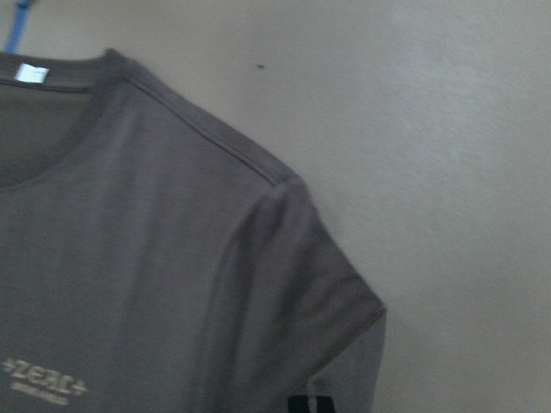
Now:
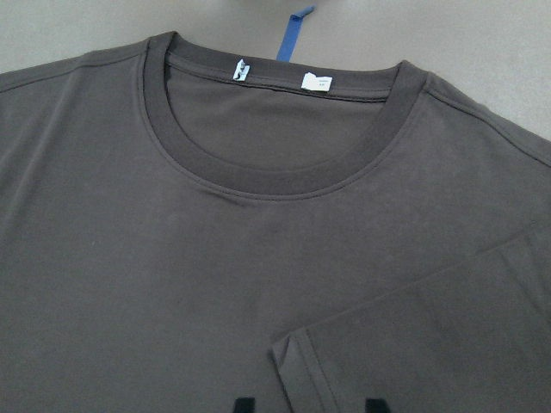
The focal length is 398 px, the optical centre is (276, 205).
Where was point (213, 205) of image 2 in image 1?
out of view
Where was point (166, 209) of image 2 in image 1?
out of view
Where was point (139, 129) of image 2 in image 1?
out of view
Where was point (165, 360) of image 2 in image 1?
out of view
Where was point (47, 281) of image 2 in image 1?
out of view
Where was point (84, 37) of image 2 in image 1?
out of view
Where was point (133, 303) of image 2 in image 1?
out of view
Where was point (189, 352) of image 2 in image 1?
out of view
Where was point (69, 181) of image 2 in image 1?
out of view
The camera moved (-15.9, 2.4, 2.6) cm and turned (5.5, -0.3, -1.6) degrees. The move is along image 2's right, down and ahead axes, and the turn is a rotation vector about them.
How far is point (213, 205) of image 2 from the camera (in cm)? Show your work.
In image 1: out of view, so can't triangulate
Depth ≈ 25.5 cm
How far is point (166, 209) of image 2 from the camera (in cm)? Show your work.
In image 1: out of view, so can't triangulate
Depth ≈ 25.8 cm
